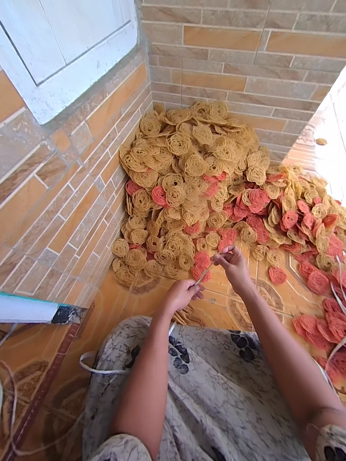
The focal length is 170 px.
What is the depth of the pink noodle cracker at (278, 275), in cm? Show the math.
Endpoints: (277, 266), (277, 285)
Physical size: about 6.3 cm
Size in the image = 285 - 266 = 19 px
Distance = focal length * physical size / size in the image = 170 * 6.3 / 19 = 56.4 cm
